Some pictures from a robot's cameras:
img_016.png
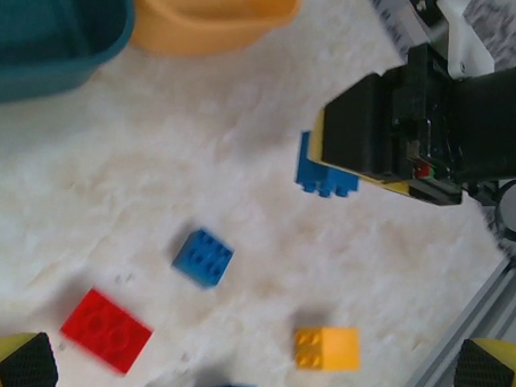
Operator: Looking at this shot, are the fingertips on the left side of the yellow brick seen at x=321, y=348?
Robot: Yes.
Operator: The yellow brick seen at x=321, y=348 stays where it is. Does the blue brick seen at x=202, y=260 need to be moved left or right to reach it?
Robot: right
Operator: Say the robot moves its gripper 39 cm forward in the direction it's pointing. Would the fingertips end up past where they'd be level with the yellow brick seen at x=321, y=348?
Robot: Yes.
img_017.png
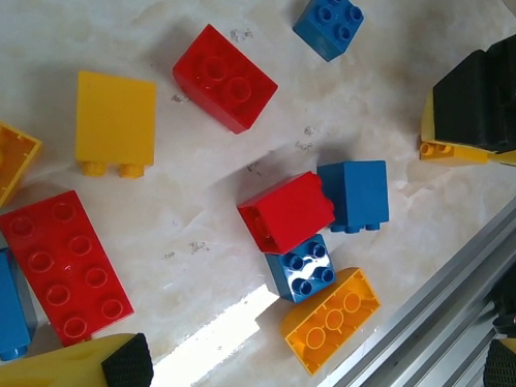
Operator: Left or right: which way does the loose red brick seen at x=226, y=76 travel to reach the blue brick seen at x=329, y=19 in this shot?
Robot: right
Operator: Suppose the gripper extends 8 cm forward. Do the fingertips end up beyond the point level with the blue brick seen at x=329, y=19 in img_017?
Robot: No.
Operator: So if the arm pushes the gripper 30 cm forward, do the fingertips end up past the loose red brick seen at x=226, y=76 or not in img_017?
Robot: Yes.
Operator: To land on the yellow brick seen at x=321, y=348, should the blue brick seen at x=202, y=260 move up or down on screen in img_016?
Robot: down
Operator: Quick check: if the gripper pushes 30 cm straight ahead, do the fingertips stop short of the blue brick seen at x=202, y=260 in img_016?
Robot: No.
